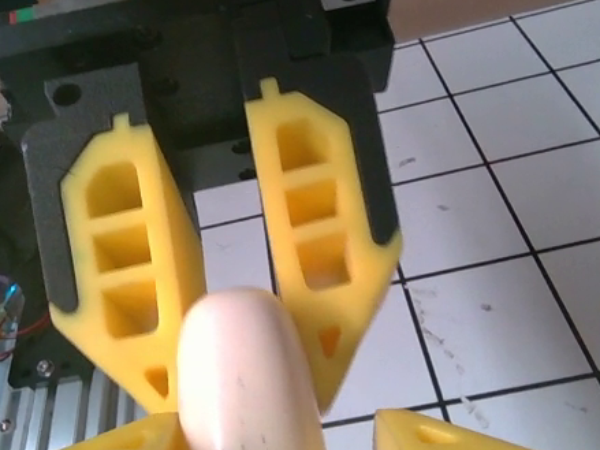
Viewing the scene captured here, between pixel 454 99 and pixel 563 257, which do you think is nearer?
pixel 563 257

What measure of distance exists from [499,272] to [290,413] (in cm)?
36.5

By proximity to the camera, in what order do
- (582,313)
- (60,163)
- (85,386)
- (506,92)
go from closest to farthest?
(60,163) < (582,313) < (85,386) < (506,92)

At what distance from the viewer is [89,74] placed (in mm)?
111

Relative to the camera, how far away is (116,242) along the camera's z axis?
107 mm

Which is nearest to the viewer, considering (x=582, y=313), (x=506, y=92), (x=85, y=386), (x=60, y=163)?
(x=60, y=163)

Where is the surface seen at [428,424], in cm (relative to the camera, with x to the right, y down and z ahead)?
(2.0, 3.0, 8.2)

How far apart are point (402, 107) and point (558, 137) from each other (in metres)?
0.14

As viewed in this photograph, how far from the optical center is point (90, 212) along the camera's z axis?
10.5cm

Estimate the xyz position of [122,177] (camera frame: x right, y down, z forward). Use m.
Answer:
(-0.037, -0.010, 0.109)

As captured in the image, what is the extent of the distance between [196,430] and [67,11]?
93mm

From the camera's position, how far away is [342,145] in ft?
0.36

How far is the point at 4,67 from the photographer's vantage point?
0.385 feet

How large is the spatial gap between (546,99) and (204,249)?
34.8 centimetres

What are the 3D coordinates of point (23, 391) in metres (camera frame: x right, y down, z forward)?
(-0.220, 0.133, 0.412)

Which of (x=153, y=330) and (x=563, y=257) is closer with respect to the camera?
(x=153, y=330)

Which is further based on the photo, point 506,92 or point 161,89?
point 506,92

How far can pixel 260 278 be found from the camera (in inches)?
17.57

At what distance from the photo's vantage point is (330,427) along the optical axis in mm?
359

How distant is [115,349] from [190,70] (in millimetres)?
65

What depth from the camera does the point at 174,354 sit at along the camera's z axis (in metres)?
0.10

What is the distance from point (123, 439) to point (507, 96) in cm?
53.2

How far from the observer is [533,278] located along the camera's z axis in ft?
1.33
